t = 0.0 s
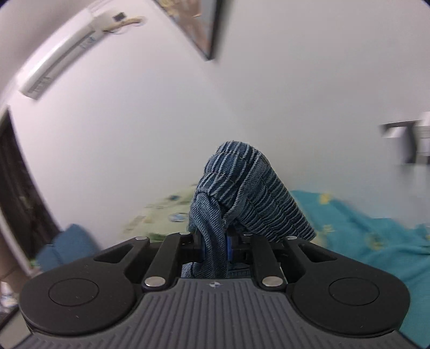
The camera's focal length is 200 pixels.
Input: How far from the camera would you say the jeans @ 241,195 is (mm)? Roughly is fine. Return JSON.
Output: {"result_mm": 114}
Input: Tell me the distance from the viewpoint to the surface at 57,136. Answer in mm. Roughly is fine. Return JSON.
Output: {"result_mm": 1104}
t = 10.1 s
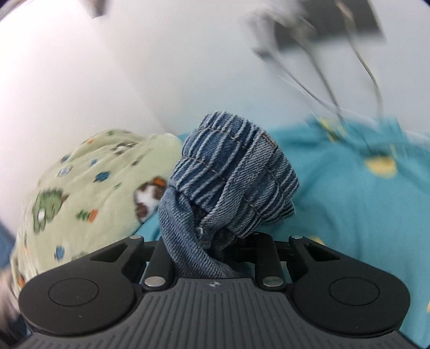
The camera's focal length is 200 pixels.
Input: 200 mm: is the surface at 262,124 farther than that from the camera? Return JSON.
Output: {"result": true}
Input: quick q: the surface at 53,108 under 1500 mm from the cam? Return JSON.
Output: {"result": true}
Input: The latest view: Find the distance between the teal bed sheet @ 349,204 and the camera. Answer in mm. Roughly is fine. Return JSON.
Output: {"result_mm": 202}
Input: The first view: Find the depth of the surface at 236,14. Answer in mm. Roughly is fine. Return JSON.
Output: {"result_mm": 424}
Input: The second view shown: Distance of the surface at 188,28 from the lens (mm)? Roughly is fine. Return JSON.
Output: {"result_mm": 394}
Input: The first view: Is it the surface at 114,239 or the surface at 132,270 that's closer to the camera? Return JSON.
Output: {"result": "surface at 132,270"}
